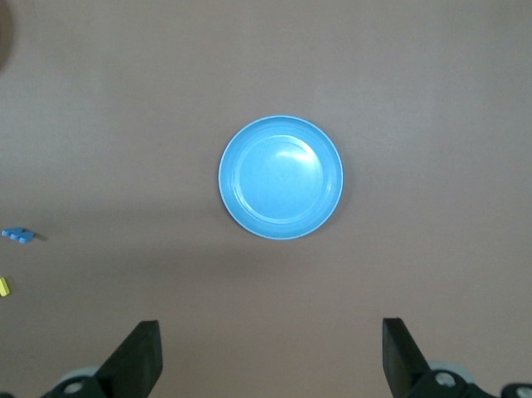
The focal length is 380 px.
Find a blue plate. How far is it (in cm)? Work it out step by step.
Pixel: (281, 168)
Edge pixels: (218, 177), (342, 177)
Span in pixels = 342 − 218 = 124 px
Actual span ≈ 19.7 cm
Depth = focal length × actual span ÷ span in pixels = 380 × 19.7 ÷ 124 = 60.4 cm
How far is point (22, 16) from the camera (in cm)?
60.0
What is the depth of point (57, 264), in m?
0.628
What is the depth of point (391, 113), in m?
0.615
